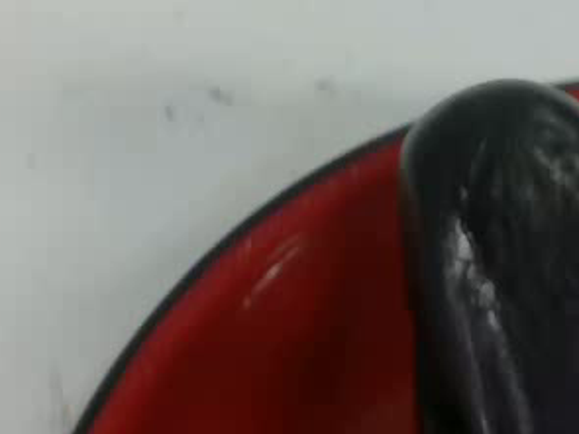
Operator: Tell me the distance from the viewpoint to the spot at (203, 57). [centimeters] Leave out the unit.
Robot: 30.5
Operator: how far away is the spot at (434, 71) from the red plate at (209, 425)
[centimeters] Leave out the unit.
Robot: 10.9
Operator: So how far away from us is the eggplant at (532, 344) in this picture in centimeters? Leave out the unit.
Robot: 15.8
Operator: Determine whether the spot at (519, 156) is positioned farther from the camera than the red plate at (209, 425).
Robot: No
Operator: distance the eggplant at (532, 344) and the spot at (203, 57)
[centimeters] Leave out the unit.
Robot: 16.7
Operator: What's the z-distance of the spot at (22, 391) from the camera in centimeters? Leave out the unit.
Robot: 27.0
